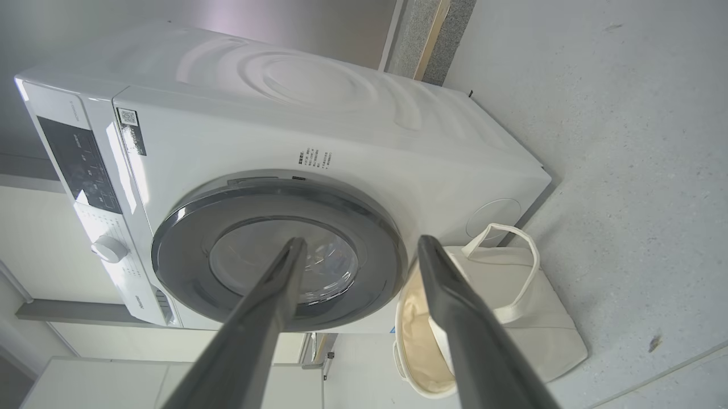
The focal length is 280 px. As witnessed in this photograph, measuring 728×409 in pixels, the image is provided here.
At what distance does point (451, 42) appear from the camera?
926 mm

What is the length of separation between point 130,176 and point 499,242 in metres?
0.705

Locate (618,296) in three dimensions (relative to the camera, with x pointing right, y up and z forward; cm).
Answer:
(38.4, -14.1, 40.3)

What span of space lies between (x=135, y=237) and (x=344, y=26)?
1058 mm

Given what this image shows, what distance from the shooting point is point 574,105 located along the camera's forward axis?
0.513m

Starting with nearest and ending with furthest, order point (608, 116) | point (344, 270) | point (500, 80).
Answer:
point (608, 116), point (344, 270), point (500, 80)

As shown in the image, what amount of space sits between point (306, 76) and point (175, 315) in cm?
64.6

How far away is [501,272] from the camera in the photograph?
472 millimetres

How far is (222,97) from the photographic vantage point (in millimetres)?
417

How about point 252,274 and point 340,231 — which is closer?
point 340,231

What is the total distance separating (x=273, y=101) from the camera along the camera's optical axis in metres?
0.454

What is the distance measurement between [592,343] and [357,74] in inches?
27.64

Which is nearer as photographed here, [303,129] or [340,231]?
[303,129]

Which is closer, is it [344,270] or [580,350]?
[580,350]

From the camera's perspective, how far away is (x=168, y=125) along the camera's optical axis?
377 mm

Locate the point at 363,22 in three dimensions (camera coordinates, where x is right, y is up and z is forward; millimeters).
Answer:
(9, 734, 1129)

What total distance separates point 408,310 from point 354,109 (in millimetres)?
476

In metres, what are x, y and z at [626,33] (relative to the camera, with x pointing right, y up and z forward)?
(0.430, 0.275, 0.429)

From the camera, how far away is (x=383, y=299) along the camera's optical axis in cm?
64.2

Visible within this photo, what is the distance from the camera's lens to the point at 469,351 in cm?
6.9

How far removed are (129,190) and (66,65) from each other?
198 mm

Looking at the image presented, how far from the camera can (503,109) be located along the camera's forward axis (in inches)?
27.71

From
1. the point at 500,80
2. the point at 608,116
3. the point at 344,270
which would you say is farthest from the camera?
the point at 500,80
